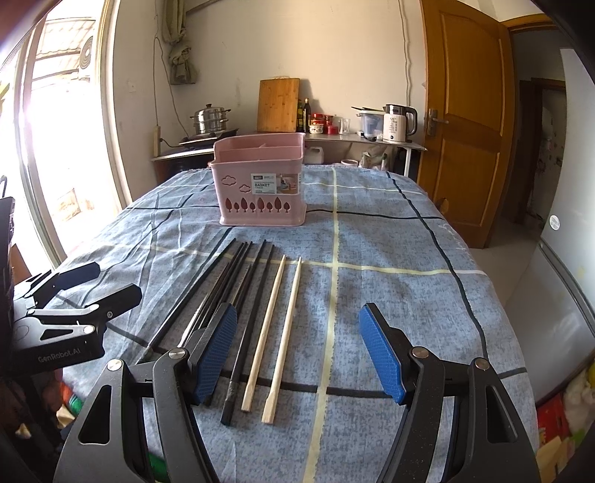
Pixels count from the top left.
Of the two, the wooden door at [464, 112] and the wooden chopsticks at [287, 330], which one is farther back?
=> wooden door
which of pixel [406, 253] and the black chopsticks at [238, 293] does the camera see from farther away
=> pixel [406, 253]
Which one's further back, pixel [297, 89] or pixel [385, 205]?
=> pixel [297, 89]
